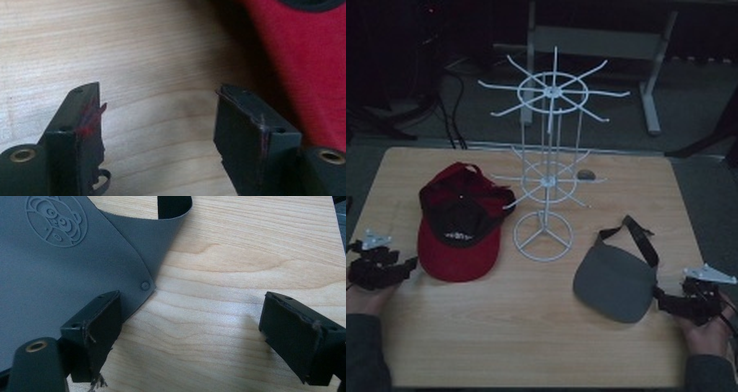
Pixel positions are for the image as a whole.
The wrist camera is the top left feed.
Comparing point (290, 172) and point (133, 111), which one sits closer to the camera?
point (290, 172)

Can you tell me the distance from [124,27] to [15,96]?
67 mm

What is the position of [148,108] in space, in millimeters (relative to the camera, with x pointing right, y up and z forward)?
(-12, -5, 134)

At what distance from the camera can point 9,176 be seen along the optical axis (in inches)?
2.27

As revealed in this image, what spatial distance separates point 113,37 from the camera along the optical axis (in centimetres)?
14.9

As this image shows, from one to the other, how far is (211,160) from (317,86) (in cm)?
7.3

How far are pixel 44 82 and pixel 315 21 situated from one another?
0.515 ft

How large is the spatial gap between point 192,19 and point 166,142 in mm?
76

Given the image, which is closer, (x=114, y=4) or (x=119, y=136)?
(x=119, y=136)

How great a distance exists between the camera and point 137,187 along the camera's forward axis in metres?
0.117

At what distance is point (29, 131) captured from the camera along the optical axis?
0.384 ft

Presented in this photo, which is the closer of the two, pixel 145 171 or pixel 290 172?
pixel 290 172

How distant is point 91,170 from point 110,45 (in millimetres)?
80

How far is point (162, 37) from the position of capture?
15.5 centimetres

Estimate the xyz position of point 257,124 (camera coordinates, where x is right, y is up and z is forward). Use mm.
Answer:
(22, -7, 81)

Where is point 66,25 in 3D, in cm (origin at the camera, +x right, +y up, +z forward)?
(-5.7, 3.9, 14.6)

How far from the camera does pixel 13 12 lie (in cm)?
14.3

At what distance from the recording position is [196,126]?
0.443ft

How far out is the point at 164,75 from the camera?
144 mm

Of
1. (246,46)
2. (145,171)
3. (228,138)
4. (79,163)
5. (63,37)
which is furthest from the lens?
(246,46)

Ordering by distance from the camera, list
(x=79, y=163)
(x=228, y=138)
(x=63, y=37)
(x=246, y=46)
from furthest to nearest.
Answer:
(x=246, y=46) → (x=63, y=37) → (x=228, y=138) → (x=79, y=163)

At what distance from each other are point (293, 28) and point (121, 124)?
115 mm

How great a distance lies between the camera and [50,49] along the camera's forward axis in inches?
5.42
